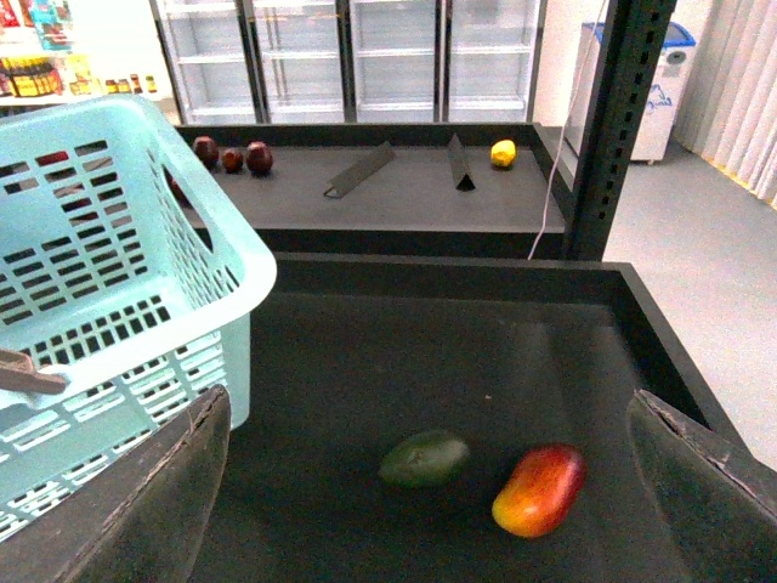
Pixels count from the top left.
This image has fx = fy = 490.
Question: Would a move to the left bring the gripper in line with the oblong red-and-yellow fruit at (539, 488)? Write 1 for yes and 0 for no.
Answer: 0

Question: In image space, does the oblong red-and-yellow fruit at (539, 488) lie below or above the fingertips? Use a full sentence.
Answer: In the image, the oblong red-and-yellow fruit at (539, 488) is below the fingertips.

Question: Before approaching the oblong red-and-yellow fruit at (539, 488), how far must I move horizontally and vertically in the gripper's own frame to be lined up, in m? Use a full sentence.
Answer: Move the gripper 0.137 meters to the right and 0.324 meters down.

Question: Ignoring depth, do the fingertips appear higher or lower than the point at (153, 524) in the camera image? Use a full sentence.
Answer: The fingertips are higher in the camera image.

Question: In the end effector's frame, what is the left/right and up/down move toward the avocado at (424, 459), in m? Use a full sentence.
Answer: Move the gripper 0.028 meters to the right and 0.329 meters down.

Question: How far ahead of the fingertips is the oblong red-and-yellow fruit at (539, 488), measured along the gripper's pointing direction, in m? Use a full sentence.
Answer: The axial distance from the jaws to the oblong red-and-yellow fruit at (539, 488) is 0.235 meters.

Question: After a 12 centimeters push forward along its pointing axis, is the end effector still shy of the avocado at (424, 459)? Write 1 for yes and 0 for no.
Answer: 1

